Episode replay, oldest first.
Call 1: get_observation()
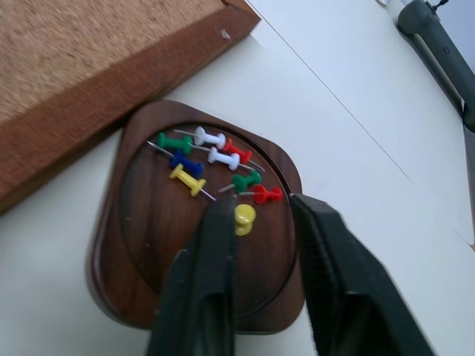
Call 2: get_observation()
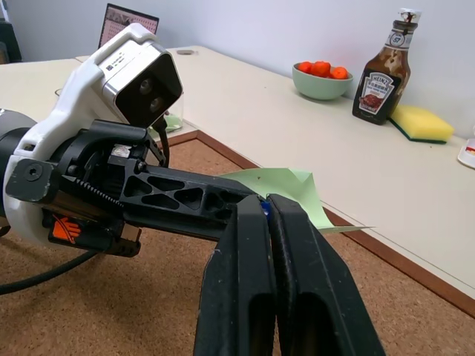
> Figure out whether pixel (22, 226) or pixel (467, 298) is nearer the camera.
pixel (22, 226)
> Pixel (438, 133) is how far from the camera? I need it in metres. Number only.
0.498
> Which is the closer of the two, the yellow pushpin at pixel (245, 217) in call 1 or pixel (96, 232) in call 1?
pixel (96, 232) in call 1
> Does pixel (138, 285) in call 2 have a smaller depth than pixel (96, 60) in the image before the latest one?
no
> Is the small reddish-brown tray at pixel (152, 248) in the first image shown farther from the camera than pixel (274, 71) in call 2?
no
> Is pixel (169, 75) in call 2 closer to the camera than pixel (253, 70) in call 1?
yes
